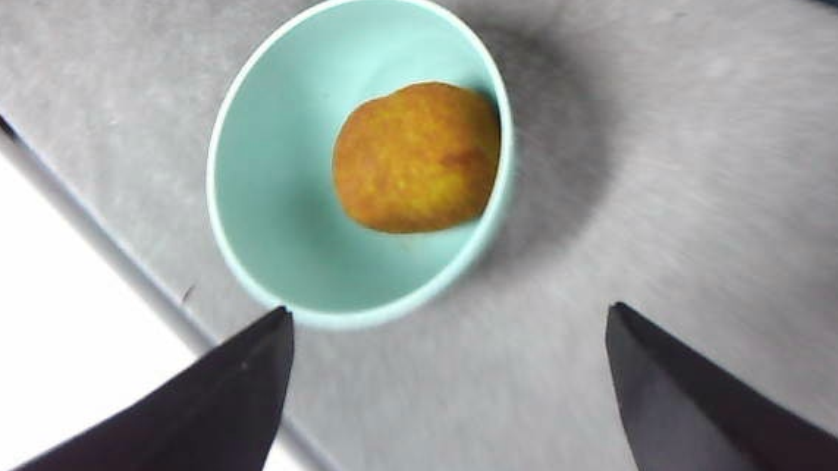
**Is my end effector aligned on the bowl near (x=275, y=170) inside 40 mm? Answer yes or no.**
no

**What's the approach-axis offset to the bowl from the fingertips?**
approx. 146 mm

